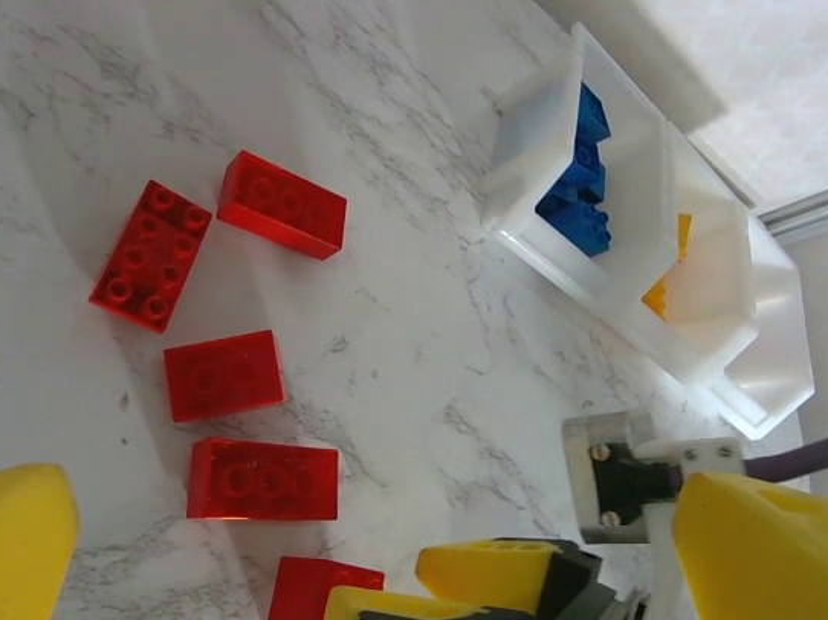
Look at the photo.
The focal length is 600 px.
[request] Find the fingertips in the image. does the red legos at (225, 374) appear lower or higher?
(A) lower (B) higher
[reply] (B)
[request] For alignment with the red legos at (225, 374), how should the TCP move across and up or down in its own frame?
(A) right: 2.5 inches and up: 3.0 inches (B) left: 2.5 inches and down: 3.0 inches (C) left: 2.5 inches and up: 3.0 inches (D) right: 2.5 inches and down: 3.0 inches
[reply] (B)
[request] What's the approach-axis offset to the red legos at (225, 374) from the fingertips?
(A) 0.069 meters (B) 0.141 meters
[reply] (B)
